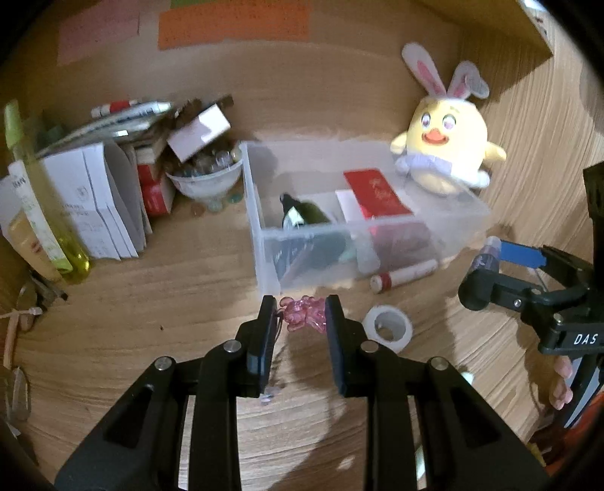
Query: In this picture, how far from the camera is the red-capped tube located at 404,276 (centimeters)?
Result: 20.8cm, roughly.
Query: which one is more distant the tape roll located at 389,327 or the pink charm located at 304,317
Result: I'd go with the tape roll.
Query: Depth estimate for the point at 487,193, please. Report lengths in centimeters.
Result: The camera is 32.9cm from the point at 487,193.
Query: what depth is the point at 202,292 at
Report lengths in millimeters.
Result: The depth is 194mm.
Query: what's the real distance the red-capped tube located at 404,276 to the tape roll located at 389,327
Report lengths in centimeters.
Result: The distance is about 5.6cm.
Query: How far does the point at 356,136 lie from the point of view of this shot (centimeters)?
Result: Maybe 37.5cm.
